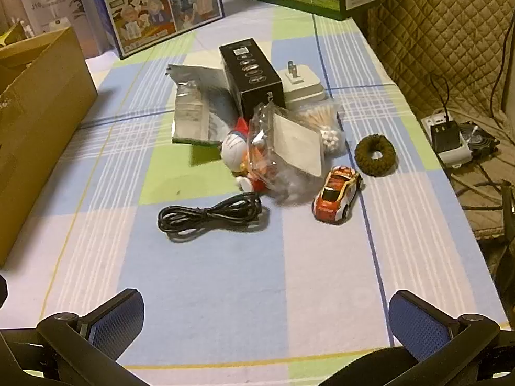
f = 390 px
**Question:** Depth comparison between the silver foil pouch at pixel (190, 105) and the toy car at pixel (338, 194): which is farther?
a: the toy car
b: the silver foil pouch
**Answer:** b

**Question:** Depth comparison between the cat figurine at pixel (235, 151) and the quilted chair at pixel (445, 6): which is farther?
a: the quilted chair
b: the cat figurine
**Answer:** a

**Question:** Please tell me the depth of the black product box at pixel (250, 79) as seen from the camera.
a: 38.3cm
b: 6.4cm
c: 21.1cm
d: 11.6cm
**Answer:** a

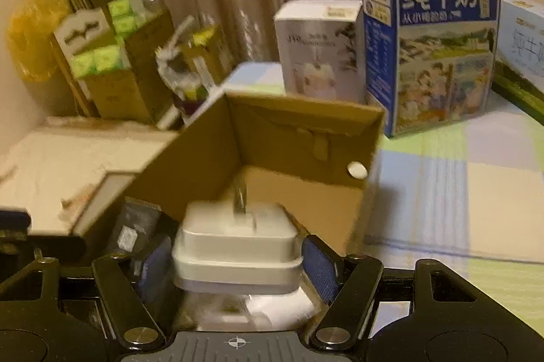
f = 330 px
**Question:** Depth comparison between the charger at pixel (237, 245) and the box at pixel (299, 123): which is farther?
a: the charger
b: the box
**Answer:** b

